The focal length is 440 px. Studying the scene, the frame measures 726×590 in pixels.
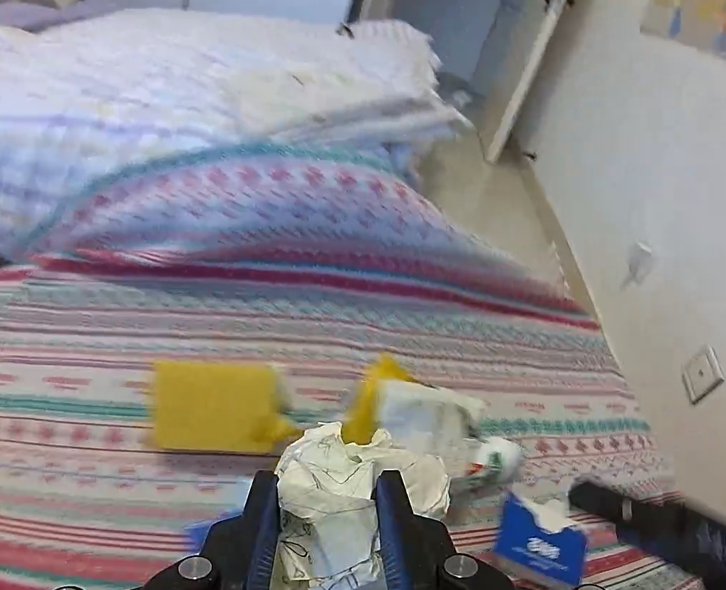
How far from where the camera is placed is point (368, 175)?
0.401m

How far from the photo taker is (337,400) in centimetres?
36.4

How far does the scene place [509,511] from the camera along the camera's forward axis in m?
0.300

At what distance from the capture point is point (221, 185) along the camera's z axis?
1.244 feet

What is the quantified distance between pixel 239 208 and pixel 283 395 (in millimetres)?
171

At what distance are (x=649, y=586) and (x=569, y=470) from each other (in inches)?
6.23

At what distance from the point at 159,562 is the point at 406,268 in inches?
14.29

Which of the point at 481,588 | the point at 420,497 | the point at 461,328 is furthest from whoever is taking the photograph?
the point at 461,328

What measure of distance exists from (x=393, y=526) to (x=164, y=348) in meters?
0.319

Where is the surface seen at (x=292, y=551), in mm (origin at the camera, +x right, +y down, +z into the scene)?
(-20, 76, 113)

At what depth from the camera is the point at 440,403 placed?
0.259 m

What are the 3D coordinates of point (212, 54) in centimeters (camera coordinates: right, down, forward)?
(-28.6, -50.1, 75.5)

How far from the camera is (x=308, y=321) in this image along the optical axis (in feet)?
1.378

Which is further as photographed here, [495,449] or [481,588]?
[495,449]

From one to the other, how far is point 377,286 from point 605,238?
1.041m

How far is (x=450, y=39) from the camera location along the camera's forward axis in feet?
10.043

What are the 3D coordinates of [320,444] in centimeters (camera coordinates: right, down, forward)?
(-1.3, 4.7, 13.3)

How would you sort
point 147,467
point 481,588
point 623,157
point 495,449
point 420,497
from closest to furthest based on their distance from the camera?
point 481,588, point 420,497, point 147,467, point 495,449, point 623,157

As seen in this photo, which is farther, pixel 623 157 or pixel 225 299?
pixel 623 157

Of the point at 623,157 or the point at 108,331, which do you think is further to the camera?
the point at 623,157

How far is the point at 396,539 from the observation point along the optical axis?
0.276 feet

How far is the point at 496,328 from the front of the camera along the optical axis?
1.631 feet

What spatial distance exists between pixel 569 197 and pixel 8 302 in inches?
65.71
